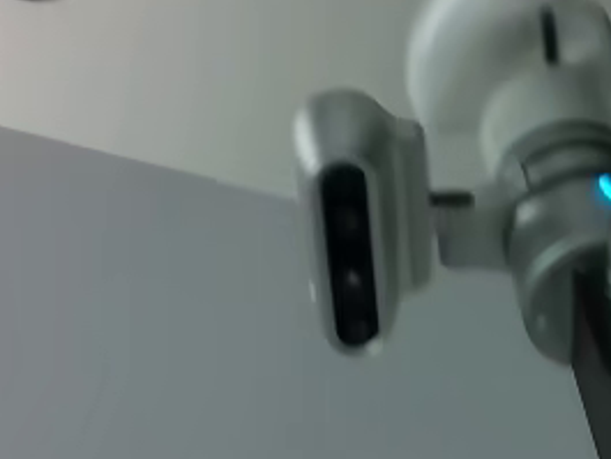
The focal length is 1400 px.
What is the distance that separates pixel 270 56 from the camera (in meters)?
2.718

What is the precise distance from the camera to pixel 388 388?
82.2cm

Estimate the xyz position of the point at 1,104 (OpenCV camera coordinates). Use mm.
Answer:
(-582, -236, 2751)

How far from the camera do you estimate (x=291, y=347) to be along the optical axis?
825 millimetres

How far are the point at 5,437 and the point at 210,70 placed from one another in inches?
76.58

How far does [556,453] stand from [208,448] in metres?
0.206

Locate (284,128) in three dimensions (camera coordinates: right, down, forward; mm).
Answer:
(-40, -195, 2737)

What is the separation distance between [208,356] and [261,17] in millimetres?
1944

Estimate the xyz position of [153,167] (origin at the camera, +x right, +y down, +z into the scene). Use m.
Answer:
(-0.089, -0.036, 0.835)

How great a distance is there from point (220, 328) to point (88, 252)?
0.089 metres

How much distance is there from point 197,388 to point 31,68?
2.007 m

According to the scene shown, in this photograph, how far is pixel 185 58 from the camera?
107.07 inches

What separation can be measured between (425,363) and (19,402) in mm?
239

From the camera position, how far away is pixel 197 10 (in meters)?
2.708

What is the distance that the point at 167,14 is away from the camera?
2.710 meters

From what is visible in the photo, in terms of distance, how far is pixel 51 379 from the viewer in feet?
2.709

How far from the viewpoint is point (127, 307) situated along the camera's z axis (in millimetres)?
828

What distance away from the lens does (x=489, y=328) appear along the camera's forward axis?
823 mm
